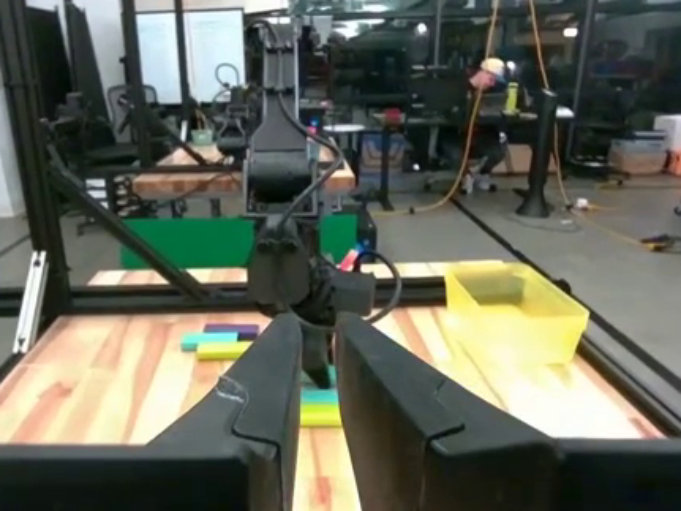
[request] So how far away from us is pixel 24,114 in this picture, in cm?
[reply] 65.5 cm
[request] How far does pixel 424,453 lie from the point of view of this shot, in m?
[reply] 0.064 m
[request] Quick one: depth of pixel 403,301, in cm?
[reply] 81.8 cm
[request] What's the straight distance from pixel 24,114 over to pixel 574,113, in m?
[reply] 5.071 m
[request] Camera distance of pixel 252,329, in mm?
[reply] 709 mm
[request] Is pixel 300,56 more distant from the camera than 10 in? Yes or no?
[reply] yes
